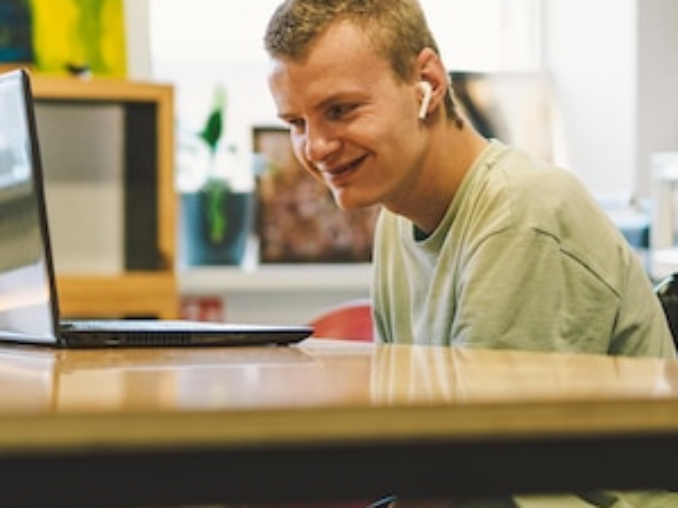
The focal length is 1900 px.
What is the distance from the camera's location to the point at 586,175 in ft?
16.6

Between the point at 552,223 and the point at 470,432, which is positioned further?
the point at 552,223

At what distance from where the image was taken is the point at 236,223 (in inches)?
182

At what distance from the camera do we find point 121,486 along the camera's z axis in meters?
1.01

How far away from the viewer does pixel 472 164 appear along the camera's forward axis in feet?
7.22

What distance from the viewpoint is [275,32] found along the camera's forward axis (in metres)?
2.23

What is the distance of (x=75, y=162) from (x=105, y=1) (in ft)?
1.36

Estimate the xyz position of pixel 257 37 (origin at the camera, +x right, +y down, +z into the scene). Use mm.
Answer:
(-215, -569, 4992)

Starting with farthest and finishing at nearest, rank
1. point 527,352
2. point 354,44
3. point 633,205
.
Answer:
point 633,205, point 354,44, point 527,352

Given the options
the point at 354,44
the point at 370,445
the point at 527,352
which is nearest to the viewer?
the point at 370,445

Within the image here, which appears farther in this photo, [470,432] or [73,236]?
[73,236]

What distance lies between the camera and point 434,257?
2.22 meters

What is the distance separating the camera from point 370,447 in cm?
106

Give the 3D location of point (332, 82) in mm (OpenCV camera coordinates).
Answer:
(-8, -200, 2217)

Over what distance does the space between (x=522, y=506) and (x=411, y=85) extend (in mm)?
592

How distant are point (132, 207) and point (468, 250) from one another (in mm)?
2579

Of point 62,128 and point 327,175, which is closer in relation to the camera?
point 327,175

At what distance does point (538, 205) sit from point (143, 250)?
2622 millimetres

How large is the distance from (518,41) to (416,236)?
10.2 ft

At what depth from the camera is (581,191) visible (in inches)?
80.9

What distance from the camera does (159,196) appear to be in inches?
172

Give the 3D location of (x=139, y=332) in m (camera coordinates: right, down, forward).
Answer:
(-0.21, 0.08, 2.03)

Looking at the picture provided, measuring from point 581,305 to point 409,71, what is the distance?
433mm
